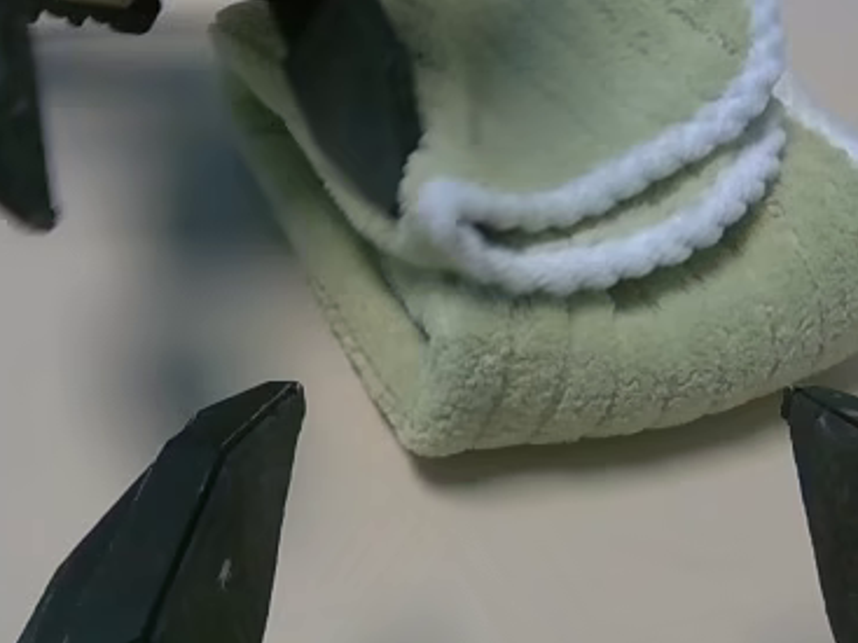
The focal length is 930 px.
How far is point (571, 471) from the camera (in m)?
0.196
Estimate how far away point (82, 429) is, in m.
0.195
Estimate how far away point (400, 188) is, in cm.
18.6
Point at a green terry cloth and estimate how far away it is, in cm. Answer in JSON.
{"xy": [506, 298], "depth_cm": 18.1}
